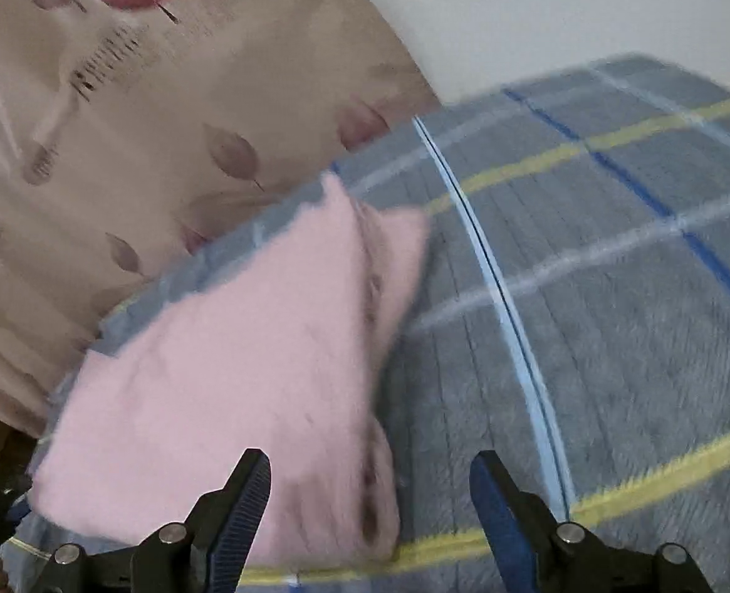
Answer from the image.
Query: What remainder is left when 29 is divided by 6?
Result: The remainder is 5, because 6 times 4 is 24 and 29 minus 24 is 5.
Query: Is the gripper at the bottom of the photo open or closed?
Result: It is open
Query: Need to know the nearer one: the blanket @ (652, 340) or the surface at (103, 200). Tell me briefly.
Result: Going with the blanket @ (652, 340).
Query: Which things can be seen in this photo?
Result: A folded pink cloth, a grey plaid fabric surface, a beige leaf-print fabric, a pale wall and dark gripper fingers are in view.
Query: Give me the depth of the surface at (614, 290). Measure in inches. Tell me briefly.
Result: Looks like 5.4 in.
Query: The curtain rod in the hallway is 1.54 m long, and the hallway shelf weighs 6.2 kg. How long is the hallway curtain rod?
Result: 1.54 m
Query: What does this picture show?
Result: A folded pink cloth rests on a grey fabric with blue, white and yellow stripes, with a leaf-patterned beige fabric behind it and two dark gripper fingers in front.
Query: What's the additional depth of the surface at (193, 207) compared with the surface at (101, 96), in inches? Tell me briefly.
Result: Depth difference is 5.6 in.
